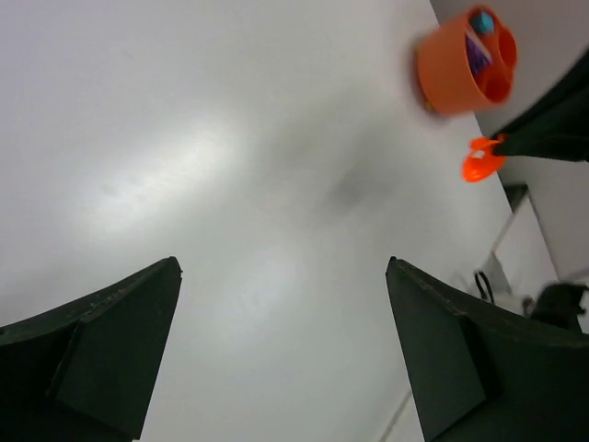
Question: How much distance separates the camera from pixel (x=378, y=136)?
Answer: Around 0.520 m.

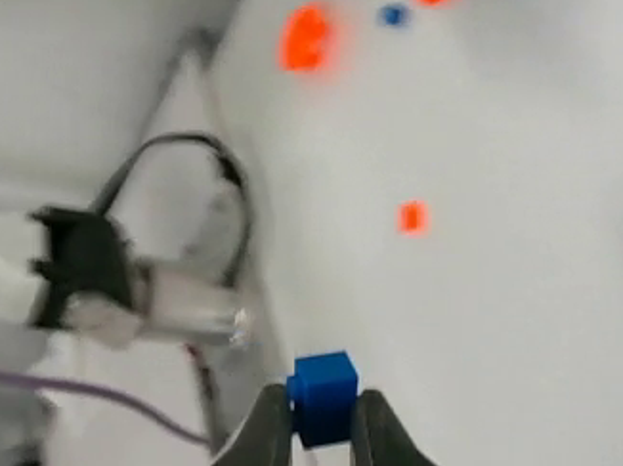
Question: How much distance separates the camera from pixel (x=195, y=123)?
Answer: Around 0.738 m.

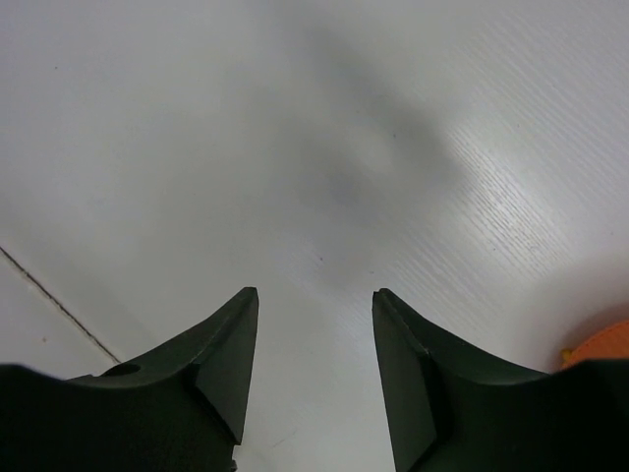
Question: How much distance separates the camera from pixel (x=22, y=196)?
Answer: Around 0.361 m.

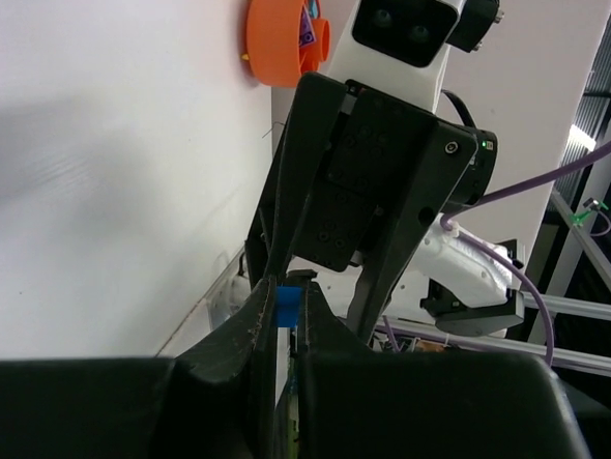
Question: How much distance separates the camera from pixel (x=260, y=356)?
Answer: Around 0.079 m.

